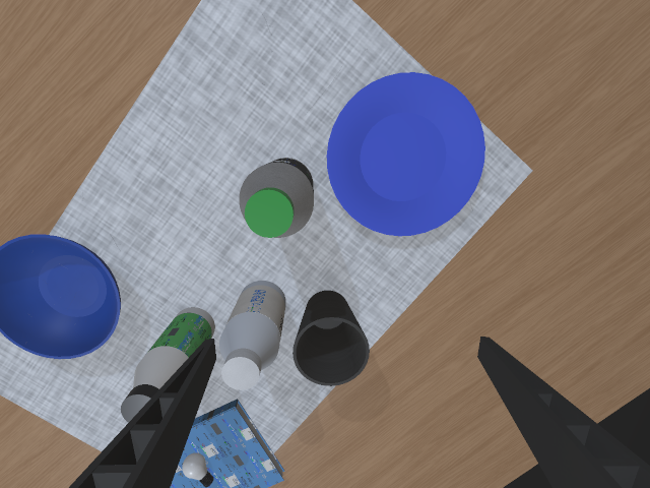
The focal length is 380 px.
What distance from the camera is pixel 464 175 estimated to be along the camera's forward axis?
39.1 centimetres

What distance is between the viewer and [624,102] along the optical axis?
0.391 m

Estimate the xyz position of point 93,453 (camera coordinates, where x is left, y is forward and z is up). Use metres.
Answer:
(0.294, 0.479, -0.267)

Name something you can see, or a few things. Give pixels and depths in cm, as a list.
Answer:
- plate (405, 154): 39.2 cm
- bottle (273, 202): 23.1 cm
- book (230, 451): 46.6 cm
- bulb (197, 469): 44.3 cm
- cup (330, 342): 41.7 cm
- bowl (56, 297): 41.9 cm

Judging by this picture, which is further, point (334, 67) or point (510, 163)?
point (510, 163)

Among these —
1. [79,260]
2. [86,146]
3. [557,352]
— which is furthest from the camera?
[557,352]

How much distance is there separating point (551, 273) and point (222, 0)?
0.453m

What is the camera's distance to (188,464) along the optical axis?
443 millimetres

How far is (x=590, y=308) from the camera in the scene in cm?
45.1

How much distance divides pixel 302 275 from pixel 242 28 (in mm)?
255

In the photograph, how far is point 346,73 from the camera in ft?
1.228

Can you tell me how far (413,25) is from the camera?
36.6cm

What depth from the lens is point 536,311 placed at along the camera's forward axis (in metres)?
0.449

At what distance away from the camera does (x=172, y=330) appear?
0.378m

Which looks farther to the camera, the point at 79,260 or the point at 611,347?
the point at 611,347

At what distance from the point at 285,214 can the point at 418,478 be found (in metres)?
0.457

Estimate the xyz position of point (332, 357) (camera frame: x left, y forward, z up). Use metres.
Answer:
(-0.008, 0.393, -0.118)

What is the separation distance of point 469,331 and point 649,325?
222 millimetres
